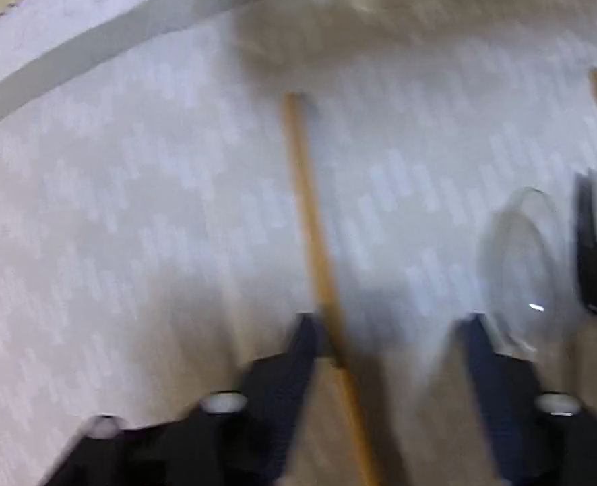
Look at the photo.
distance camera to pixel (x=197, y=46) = 14.0 cm
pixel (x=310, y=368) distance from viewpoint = 10.5 cm
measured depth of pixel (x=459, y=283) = 12.3 cm
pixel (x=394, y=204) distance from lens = 12.7 cm
